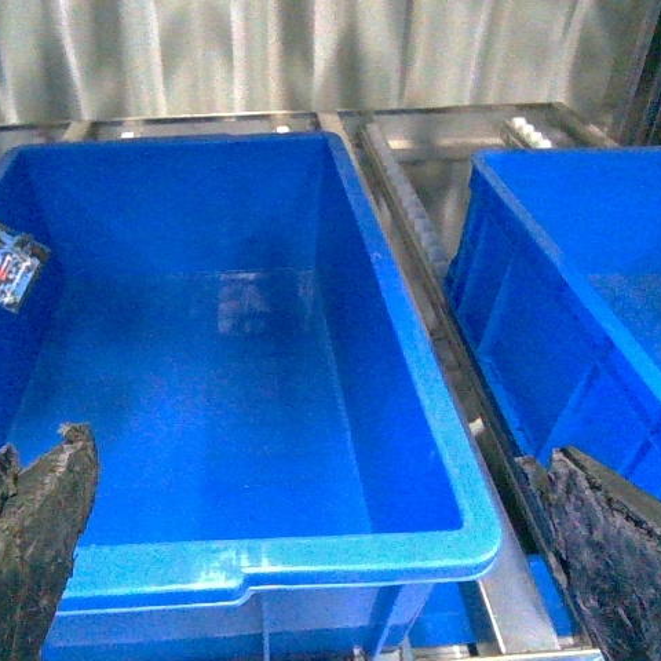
<question>Tell me how to nudge the arm so it's aiming right at the blue box seen at (285, 557). A rough figure will do. Say it as you would aloud.</question>
<answer>zero centimetres to the left and thirteen centimetres down</answer>
<question>How far ahead of your fingertips is the blue box seen at (285, 557), counting only the way the gripper faces? A rough figure will do. Say it as you would aloud.</question>
<answer>eight centimetres</answer>
